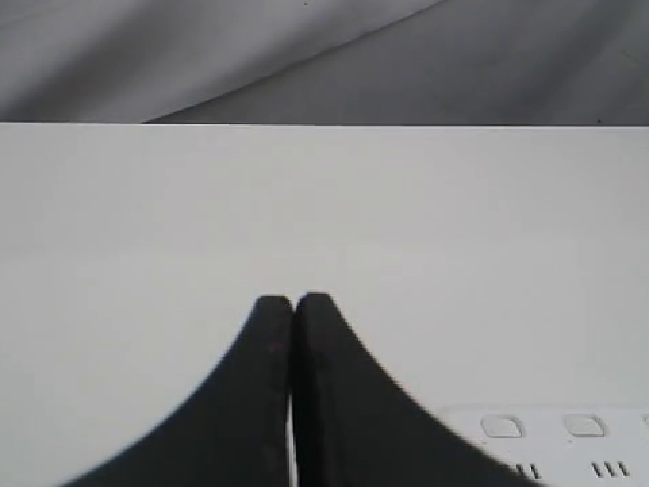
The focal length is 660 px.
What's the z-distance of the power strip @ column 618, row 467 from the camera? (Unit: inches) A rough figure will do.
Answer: roughly 13 in
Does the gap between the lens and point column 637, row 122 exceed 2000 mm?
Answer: no
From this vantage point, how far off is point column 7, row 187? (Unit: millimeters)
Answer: roughly 546 mm
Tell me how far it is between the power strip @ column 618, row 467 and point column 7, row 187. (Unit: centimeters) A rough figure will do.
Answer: roughly 48 cm
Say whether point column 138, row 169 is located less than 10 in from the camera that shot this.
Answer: no
